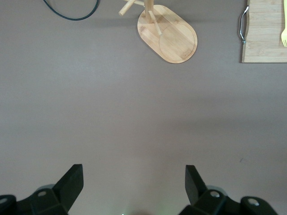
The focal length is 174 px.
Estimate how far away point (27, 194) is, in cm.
71.5
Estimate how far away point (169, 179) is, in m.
0.679
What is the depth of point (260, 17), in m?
0.554
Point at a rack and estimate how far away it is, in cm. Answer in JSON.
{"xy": [173, 38], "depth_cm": 58.0}
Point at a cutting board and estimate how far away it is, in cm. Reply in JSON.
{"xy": [265, 32], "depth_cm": 56.1}
